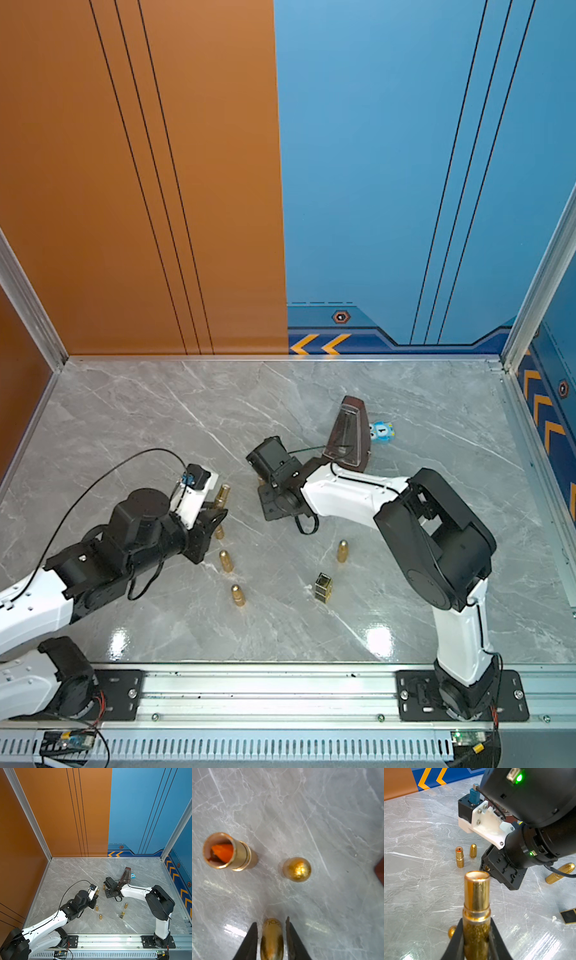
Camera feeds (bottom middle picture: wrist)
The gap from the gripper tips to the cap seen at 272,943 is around 0.017 m.
